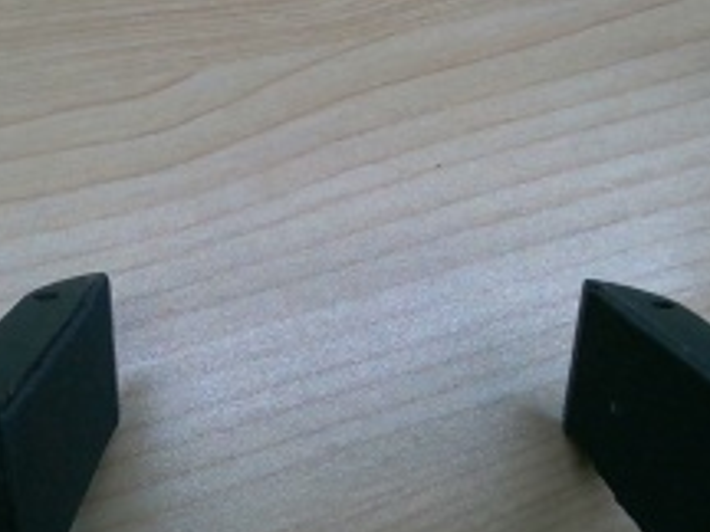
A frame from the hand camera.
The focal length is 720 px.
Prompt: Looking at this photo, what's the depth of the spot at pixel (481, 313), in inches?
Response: Close to 4.9 in.

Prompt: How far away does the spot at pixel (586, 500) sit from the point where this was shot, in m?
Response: 0.110 m, roughly.

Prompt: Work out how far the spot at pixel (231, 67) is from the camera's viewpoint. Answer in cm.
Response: The spot at pixel (231, 67) sits about 14.4 cm away.

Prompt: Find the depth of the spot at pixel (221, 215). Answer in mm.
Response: I'd say 127 mm.

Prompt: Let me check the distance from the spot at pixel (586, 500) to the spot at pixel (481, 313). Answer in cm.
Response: Looks like 3.3 cm.

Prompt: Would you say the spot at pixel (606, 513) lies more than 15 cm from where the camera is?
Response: No.

